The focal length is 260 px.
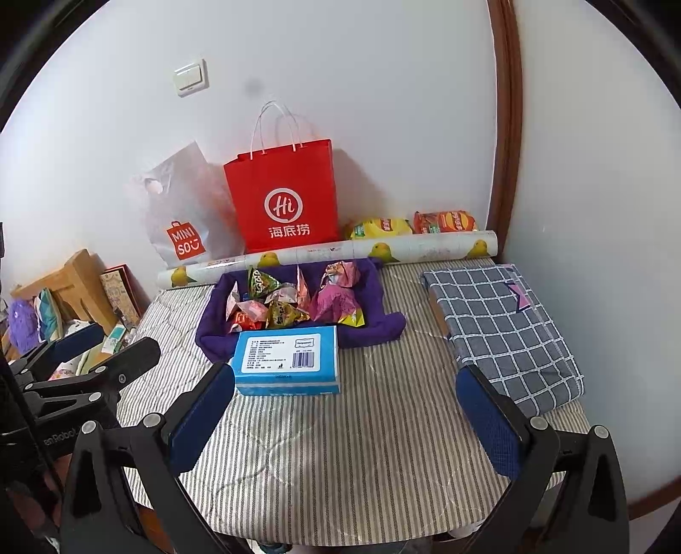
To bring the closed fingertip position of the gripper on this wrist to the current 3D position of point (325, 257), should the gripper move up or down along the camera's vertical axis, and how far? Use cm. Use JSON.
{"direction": "up", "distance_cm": 10.7}

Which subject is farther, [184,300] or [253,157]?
[184,300]

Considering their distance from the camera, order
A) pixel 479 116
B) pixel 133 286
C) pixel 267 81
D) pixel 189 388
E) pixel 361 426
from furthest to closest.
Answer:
pixel 133 286, pixel 479 116, pixel 267 81, pixel 189 388, pixel 361 426

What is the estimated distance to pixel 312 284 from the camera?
1.826ft

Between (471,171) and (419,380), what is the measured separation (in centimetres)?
57.5

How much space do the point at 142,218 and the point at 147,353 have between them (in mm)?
584

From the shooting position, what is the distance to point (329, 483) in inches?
10.34

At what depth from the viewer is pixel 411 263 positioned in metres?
0.60

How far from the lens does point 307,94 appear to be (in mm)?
479

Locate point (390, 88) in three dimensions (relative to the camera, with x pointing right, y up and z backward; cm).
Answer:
(10.4, 47.3, -47.6)

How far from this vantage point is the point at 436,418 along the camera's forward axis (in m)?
0.32

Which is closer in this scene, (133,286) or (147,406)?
(147,406)

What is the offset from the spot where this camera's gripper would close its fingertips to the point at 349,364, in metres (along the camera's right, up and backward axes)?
(0.005, -0.082, -0.277)

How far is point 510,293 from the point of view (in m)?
0.45

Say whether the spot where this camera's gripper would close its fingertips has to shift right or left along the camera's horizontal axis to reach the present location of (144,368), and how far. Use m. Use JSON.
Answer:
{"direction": "left", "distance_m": 0.115}

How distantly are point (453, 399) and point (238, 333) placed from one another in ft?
1.28

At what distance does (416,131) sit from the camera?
549mm

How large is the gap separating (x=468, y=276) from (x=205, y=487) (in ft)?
1.95

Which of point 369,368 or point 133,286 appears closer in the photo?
point 369,368

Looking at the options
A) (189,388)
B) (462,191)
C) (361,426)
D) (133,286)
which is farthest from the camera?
(133,286)

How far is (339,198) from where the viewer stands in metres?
0.66

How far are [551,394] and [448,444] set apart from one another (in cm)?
18.3

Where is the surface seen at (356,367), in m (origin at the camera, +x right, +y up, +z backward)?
(0.018, -0.123, -0.401)

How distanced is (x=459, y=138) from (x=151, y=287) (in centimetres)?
111.0

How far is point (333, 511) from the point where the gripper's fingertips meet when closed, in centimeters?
25.3

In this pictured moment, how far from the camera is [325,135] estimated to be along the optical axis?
1.803 feet

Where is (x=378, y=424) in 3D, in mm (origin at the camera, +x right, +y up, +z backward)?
(45, -183, -324)
